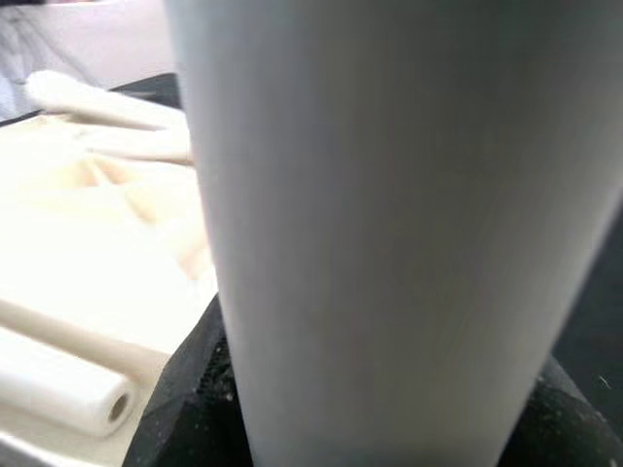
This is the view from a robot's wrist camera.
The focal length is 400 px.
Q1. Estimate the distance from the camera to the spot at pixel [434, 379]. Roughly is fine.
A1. approx. 6 centimetres

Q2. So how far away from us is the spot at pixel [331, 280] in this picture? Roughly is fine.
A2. approx. 5 centimetres

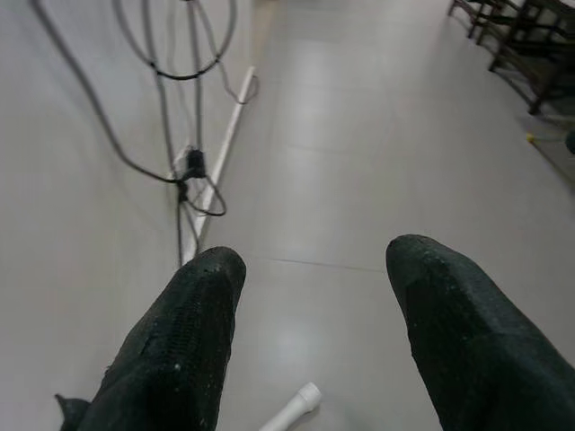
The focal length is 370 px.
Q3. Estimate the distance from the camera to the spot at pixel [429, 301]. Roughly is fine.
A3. approx. 8 centimetres

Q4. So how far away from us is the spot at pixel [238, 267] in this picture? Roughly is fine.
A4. approx. 10 centimetres

